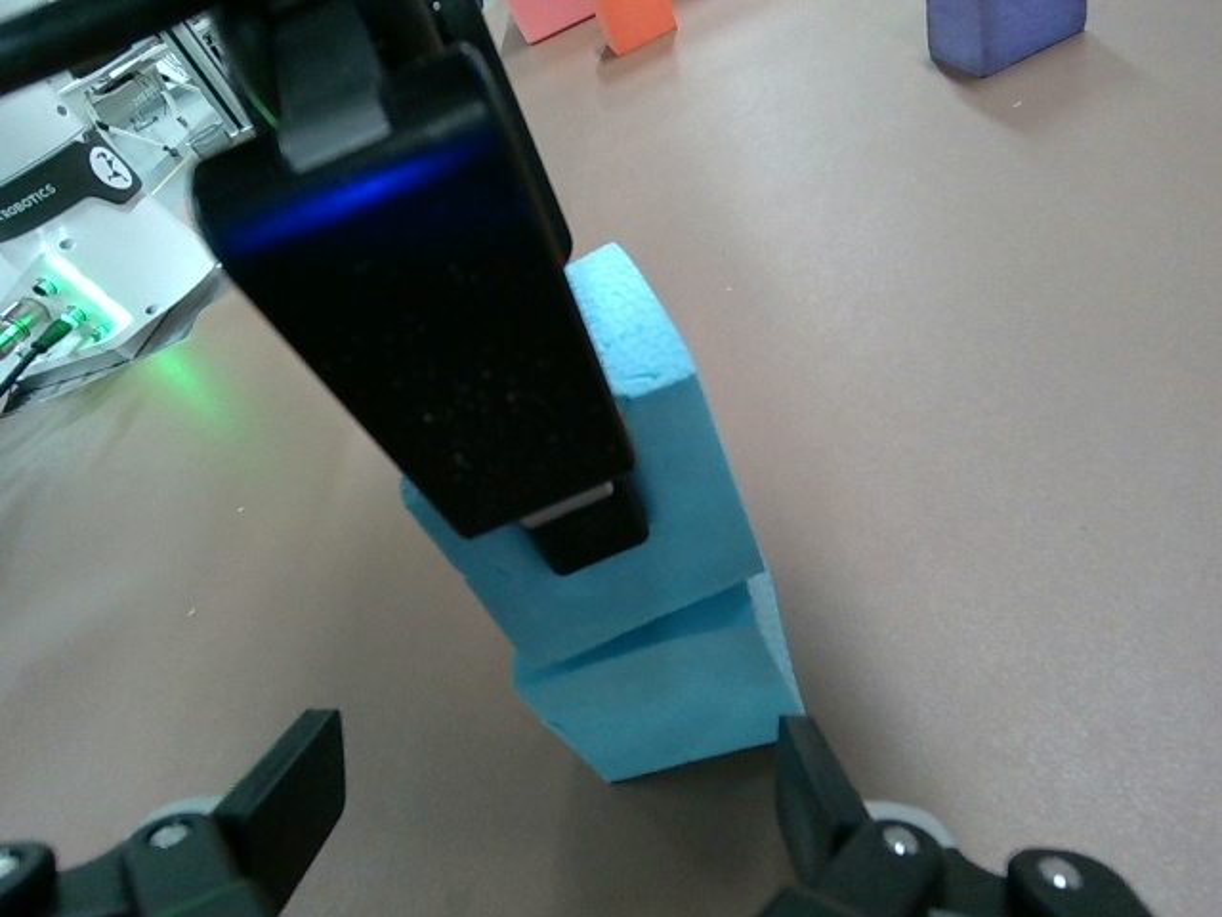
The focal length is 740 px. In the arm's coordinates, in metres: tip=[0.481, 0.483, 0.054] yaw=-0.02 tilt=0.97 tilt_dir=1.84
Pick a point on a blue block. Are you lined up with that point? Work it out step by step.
Blue block: pixel (978, 37)
Going straight down, the gripper lands at: (665, 826)
Gap right in the image ≈ 0.210 m
Gap up in the image ≈ 0.357 m
Image right, in the arm's axes = (cos(yaw), sin(yaw)) = (cos(-0.02), sin(-0.02)) = (1.000, -0.020)
Image up, in the arm's axes = (-sin(yaw), cos(yaw)) = (0.020, 1.000)
Move = gap right × image right + gap up × image up = 0.210 × (1.000, -0.020) + 0.357 × (0.020, 1.000) = (0.217, 0.353) m
Goal = tip + move = (0.481, 0.483) + (0.217, 0.353) = (0.698, 0.836) m
Length of the move = √(0.217² + 0.353²) = 0.414 m
Lined up (within 0.02 m)? 0.414 ≥ 0.02, so no
